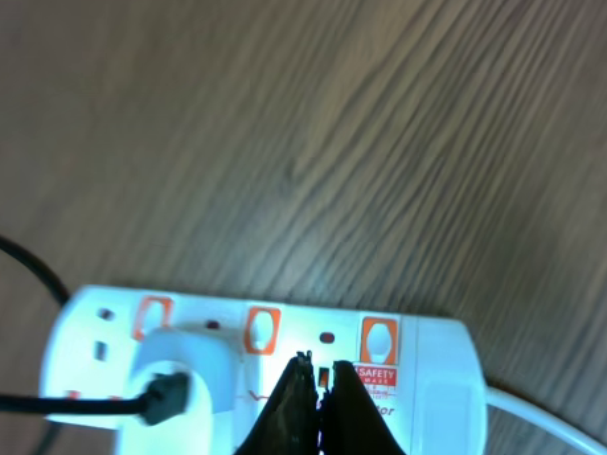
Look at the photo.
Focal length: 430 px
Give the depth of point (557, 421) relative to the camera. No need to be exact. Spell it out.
eight inches
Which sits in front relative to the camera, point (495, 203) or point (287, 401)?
point (287, 401)
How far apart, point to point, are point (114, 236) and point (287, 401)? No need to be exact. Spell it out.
eight inches
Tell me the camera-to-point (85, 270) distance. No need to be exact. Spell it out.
ten inches
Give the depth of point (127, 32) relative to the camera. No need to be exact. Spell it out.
ten inches
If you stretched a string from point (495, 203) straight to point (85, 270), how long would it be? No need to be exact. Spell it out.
nine inches
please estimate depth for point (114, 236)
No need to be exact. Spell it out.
ten inches
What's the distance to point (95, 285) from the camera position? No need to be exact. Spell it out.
ten inches
